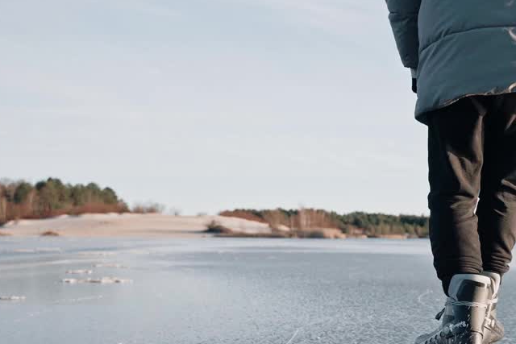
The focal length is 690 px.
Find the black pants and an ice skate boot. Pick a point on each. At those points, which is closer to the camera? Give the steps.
Black pants: at (483, 176), depth ~ 190.8 cm
Ice skate boot: at (459, 325), depth ~ 172.5 cm
Depths: 172.5 < 190.8
Closer to the camera: ice skate boot
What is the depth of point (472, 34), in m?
1.726
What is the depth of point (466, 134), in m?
1.785
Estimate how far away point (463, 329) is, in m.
1.723
